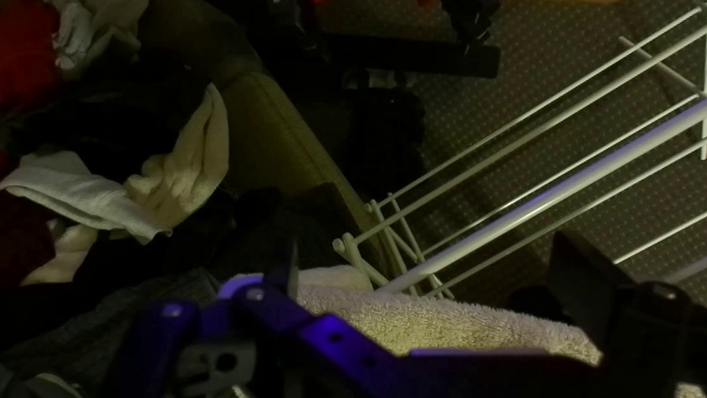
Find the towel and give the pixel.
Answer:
[437, 326]

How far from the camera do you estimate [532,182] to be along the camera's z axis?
1.431 m

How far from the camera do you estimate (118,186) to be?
637 mm

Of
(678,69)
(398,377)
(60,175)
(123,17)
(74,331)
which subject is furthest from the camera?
(678,69)

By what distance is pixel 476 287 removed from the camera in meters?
1.435

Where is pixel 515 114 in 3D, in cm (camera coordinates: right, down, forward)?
(47.8, -25.0, 140.6)

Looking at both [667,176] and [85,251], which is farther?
[667,176]

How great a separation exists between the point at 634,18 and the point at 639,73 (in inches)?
6.01

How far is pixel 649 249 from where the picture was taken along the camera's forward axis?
4.573 feet

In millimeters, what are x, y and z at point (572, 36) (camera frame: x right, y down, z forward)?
(623, -462, 1358)

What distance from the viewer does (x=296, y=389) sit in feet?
0.320

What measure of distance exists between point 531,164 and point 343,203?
820 mm

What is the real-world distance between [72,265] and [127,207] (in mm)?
111

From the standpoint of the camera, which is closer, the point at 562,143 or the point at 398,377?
the point at 398,377

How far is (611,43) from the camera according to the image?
134.8 cm

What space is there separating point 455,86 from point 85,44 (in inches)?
39.50

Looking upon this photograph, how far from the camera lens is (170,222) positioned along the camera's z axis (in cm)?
65.5

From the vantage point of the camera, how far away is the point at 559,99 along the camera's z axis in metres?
1.395
